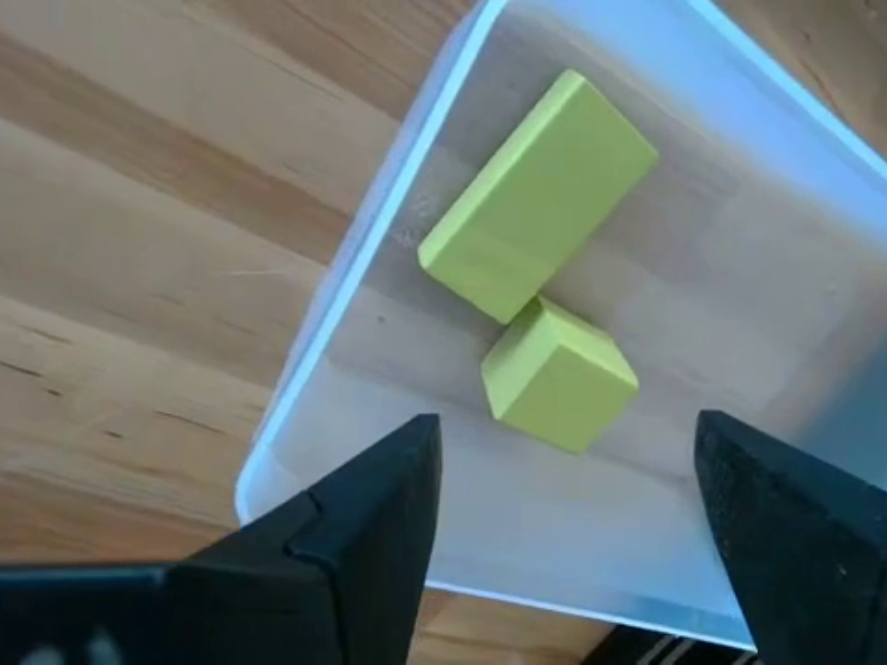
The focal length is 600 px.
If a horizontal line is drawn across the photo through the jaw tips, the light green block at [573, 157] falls above it.
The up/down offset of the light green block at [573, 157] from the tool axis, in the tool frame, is 4 centimeters up.
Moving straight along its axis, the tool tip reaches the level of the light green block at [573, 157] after 6 centimeters.
